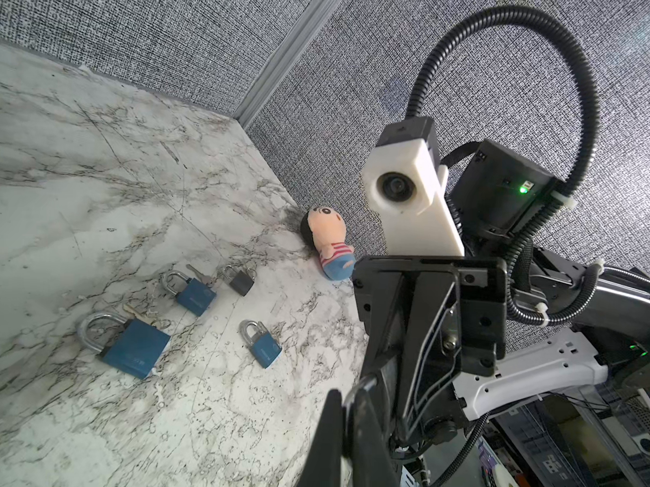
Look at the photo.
The correct sideways move for the gripper to line up with the large blue padlock located at [134, 354] is to the left.
the depth move for the large blue padlock located at [134, 354] to reach the small blue padlock located at [264, 347], relative to the camera, is farther
Taking the small blue padlock located at [264, 347] as reference, the large blue padlock located at [134, 354] appears on the left side in the photo.
